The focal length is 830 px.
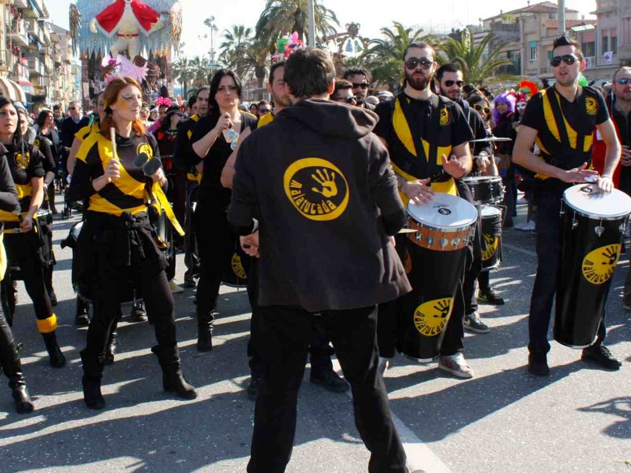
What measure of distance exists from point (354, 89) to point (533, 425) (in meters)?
4.57

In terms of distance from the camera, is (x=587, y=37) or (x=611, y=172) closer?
(x=611, y=172)

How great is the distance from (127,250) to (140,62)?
1380cm

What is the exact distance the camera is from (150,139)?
214 inches

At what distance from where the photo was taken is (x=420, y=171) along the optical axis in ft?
17.2

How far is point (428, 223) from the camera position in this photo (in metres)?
4.68

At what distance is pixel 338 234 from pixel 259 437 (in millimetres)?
930

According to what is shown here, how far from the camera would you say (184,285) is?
332 inches

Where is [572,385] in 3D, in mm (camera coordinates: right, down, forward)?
(1574, 914, 5229)

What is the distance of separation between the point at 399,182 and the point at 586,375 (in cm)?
173

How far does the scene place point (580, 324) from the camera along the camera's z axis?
5.40m

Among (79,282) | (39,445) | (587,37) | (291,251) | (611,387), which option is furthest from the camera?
(587,37)

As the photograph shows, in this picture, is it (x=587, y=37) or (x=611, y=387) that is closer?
(x=611, y=387)

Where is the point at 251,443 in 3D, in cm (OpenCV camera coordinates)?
(-32, 101, 410)

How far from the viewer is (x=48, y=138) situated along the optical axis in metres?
12.6

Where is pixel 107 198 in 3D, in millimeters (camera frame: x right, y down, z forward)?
(-1266, -233, 4972)

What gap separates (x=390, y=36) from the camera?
40.6 metres

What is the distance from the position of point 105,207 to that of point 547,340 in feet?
9.80

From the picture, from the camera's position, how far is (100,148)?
16.3ft

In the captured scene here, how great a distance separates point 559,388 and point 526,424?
0.67 meters

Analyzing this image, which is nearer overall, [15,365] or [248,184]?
[248,184]

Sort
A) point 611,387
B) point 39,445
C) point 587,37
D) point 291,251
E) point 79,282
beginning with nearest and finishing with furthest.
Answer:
point 291,251 < point 39,445 < point 611,387 < point 79,282 < point 587,37

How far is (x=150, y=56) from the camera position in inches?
766
